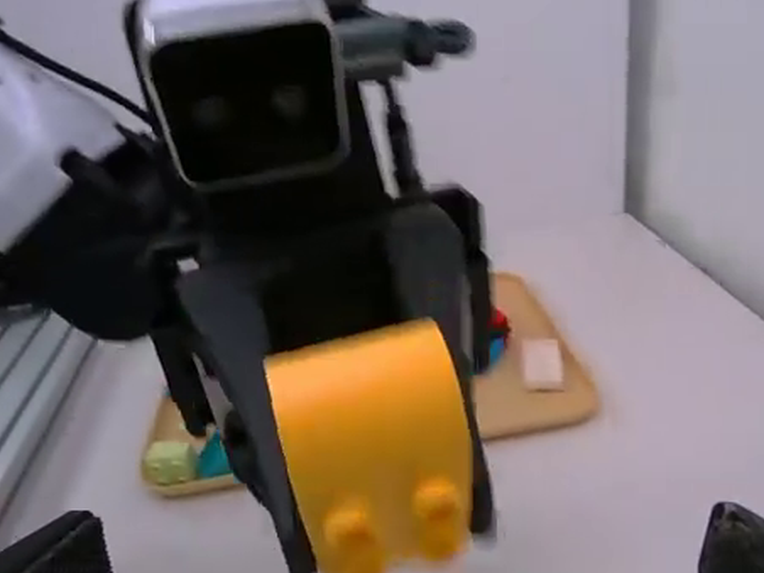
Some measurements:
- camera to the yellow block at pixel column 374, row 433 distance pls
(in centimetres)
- ~11.7 centimetres.
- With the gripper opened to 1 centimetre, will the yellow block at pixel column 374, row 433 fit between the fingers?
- No.
